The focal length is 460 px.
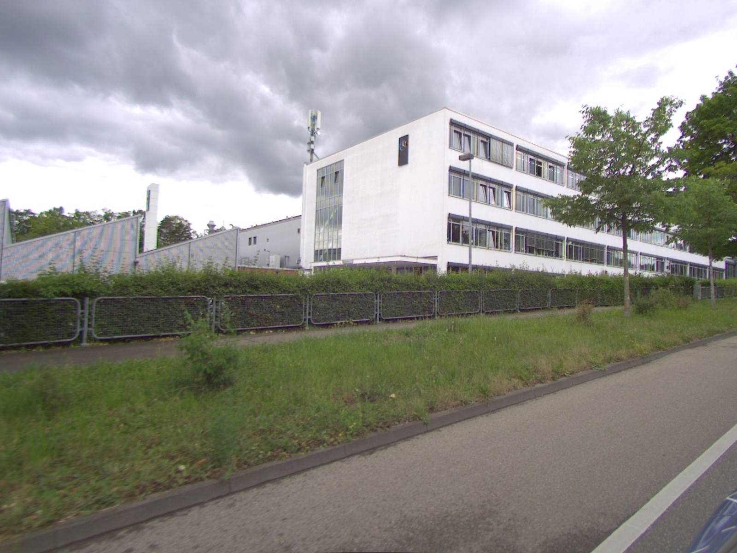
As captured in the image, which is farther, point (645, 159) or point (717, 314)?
point (717, 314)

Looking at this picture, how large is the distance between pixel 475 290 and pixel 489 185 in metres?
24.9

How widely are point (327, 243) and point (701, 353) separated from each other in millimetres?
41728

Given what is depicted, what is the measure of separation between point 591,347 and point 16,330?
396 inches

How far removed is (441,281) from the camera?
50.8 ft

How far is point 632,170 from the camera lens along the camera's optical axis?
13144mm

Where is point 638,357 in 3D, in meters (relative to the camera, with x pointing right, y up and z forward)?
(4.71, -1.36, 7.93)

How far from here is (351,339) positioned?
7289mm

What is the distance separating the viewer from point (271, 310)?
11.6 m

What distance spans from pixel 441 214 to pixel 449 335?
28641 millimetres

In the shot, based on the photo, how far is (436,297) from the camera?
49.9ft

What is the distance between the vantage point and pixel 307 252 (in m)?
52.1

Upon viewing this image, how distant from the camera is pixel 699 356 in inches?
333

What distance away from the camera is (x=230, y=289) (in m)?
10.8

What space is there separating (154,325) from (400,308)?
23.4 feet

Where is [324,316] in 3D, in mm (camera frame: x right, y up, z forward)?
(-1197, -1046, 12518)

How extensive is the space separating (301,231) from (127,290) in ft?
146

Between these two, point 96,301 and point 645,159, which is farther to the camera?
point 645,159

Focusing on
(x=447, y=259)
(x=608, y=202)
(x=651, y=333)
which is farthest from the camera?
(x=447, y=259)

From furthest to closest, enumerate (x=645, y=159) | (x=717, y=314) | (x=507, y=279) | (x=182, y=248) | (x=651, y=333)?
1. (x=182, y=248)
2. (x=507, y=279)
3. (x=717, y=314)
4. (x=645, y=159)
5. (x=651, y=333)

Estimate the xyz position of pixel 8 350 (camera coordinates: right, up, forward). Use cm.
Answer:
(-631, -124, 811)

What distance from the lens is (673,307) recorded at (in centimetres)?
1505
